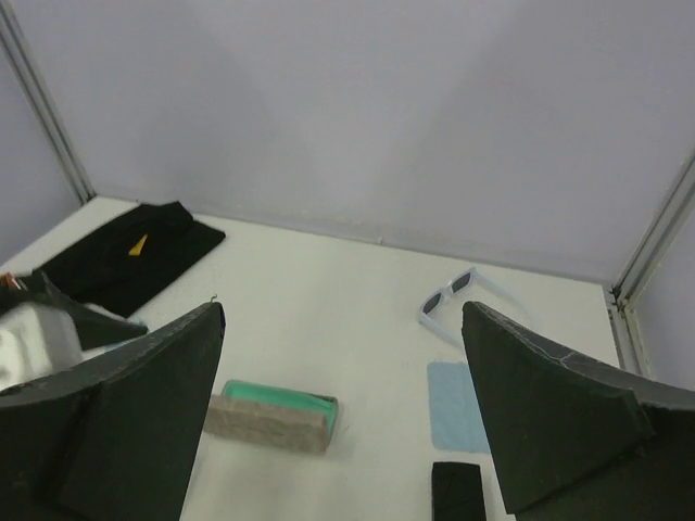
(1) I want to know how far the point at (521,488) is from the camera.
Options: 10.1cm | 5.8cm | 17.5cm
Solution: 10.1cm
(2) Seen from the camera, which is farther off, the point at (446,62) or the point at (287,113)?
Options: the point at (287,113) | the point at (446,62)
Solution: the point at (287,113)
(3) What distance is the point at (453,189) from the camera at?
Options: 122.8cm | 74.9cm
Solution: 74.9cm
